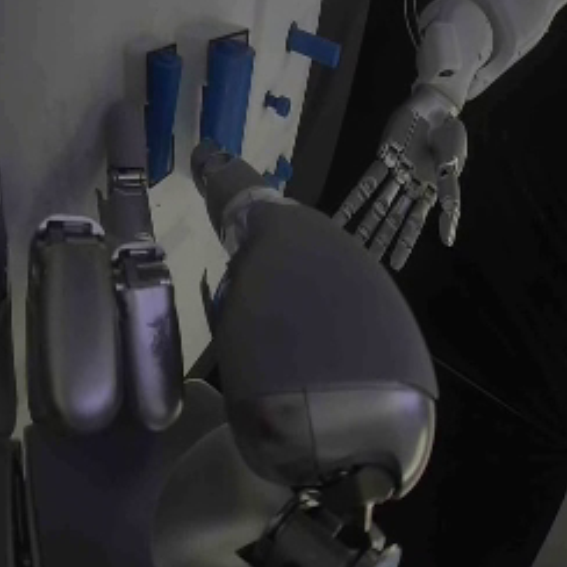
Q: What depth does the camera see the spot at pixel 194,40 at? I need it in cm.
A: 12.2
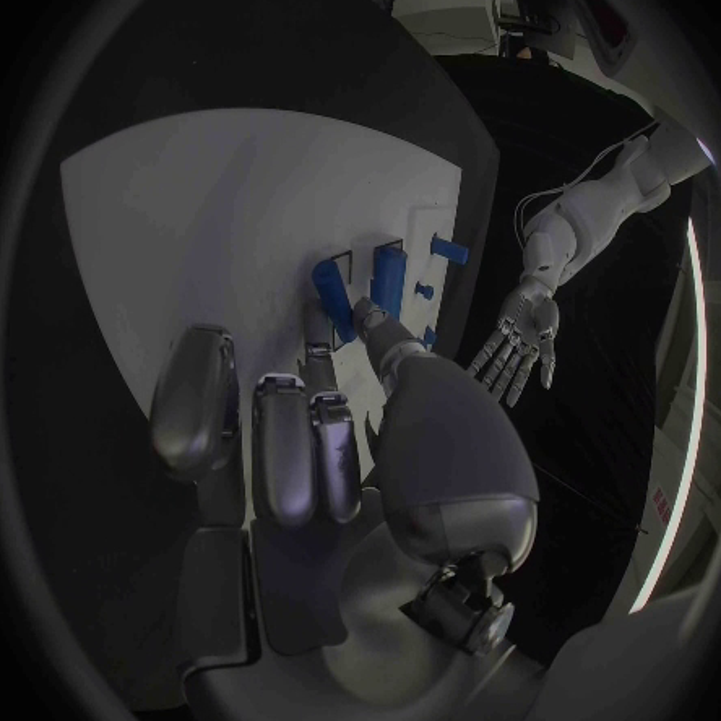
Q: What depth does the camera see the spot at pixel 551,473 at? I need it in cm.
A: 63.0
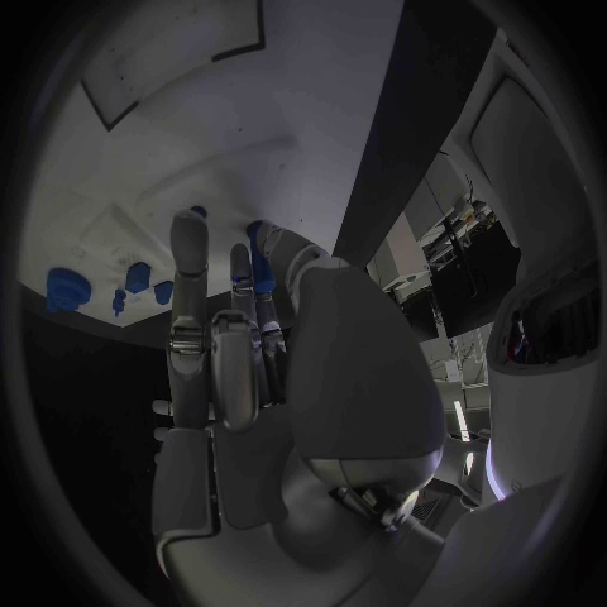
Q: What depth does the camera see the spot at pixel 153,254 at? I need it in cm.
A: 11.3
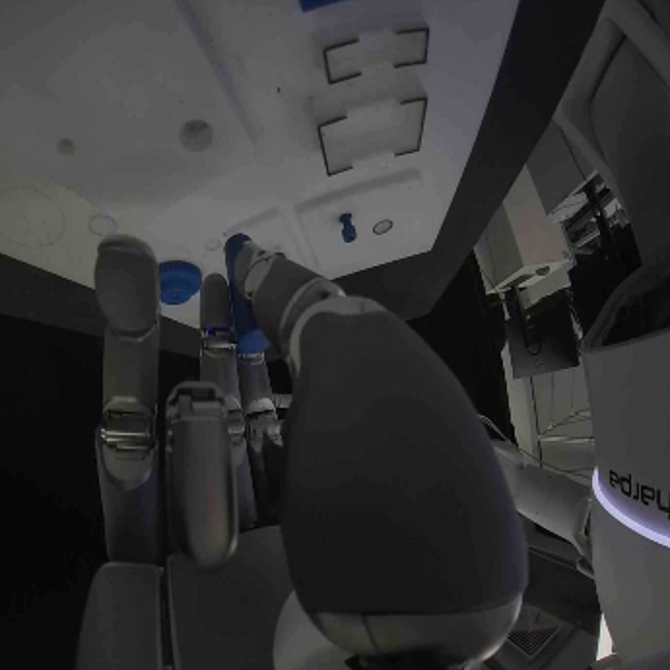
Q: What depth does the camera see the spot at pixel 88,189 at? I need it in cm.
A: 11.1
